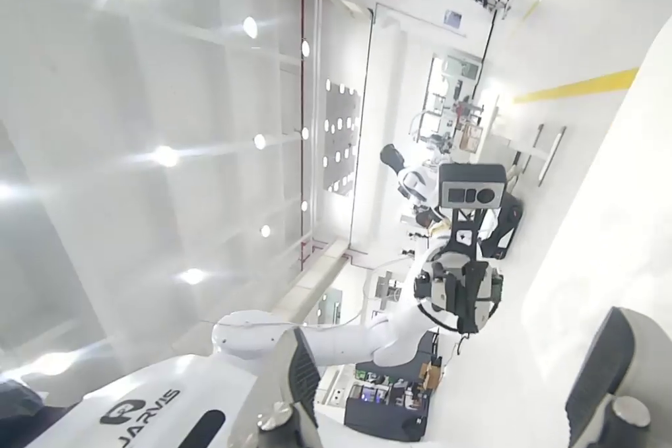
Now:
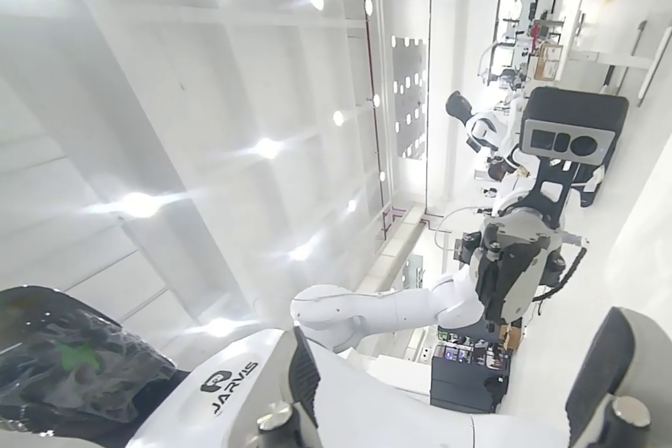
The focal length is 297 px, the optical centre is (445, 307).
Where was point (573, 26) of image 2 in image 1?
[492, 115]
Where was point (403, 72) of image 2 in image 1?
[335, 113]
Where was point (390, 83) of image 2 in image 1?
[321, 121]
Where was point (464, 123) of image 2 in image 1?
[396, 172]
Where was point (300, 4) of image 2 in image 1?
[231, 28]
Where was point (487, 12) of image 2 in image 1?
[419, 83]
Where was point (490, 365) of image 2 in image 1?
[409, 406]
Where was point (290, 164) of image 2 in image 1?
[192, 178]
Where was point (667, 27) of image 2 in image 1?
[557, 133]
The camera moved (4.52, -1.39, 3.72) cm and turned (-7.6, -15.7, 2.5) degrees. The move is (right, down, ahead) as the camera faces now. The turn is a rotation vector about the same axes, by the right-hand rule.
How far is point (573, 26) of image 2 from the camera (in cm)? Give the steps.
In image 1: (492, 115)
Lens distortion: small
With the camera's turn undone = (492, 115) rotated by (7.6, 15.7, -2.5) degrees = (581, 28)
Shift in x = 581 - 573 = 8 px, too small to triangulate
Depth by eye ≈ 202.1 cm
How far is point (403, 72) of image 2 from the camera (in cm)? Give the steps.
In image 1: (335, 113)
Lens distortion: small
With the camera's turn undone = (335, 113) rotated by (7.6, 15.7, -2.5) degrees = (406, 71)
Shift in x = 406 - 403 = 3 px, too small to triangulate
Depth by eye ≈ 606.2 cm
